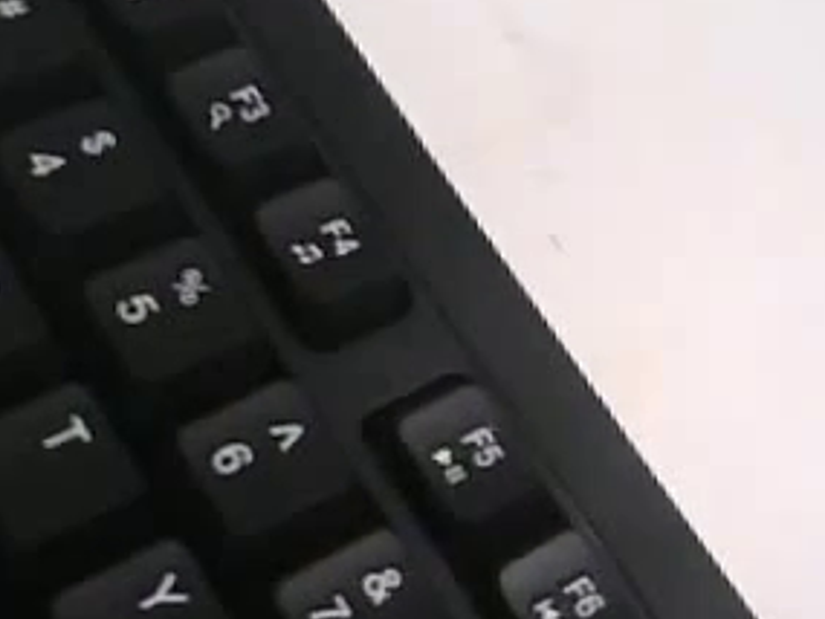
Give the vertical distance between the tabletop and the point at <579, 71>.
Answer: 0 millimetres
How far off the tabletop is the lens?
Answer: 154 millimetres
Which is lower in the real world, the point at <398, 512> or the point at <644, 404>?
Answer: the point at <644, 404>
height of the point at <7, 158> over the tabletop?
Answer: 24 millimetres
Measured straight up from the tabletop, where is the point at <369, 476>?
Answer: 21 millimetres
